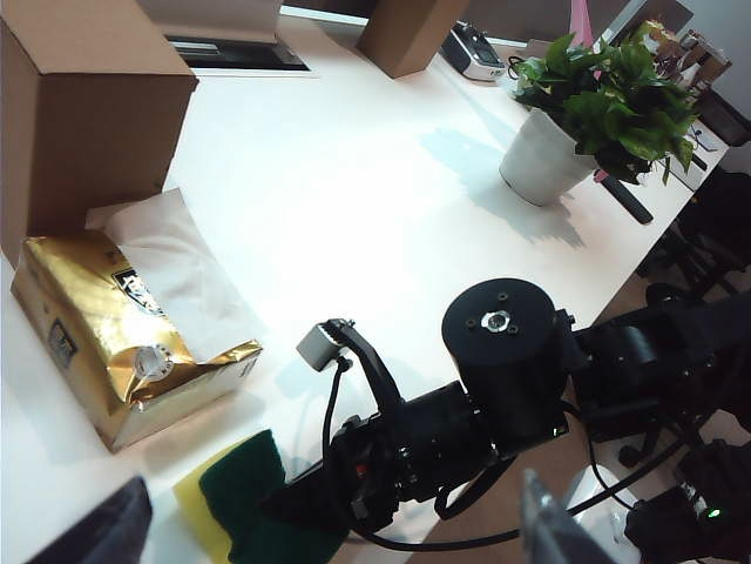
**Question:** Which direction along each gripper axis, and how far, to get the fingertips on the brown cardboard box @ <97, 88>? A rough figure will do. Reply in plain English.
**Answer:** It's 150mm left, 31mm up and 240mm forward in the gripper's frame.

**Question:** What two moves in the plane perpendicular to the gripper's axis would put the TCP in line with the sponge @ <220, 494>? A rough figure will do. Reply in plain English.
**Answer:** The in-plane displacement from the gripper axis to the sponge @ <220, 494> amounts to 93mm left and 190mm down.

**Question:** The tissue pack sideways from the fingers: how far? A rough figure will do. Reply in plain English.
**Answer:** Estimate: 147mm left.

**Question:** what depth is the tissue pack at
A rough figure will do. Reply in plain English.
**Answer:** Its depth is about 316mm.

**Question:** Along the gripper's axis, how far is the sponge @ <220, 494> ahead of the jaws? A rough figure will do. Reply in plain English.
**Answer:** Looks like 157mm.

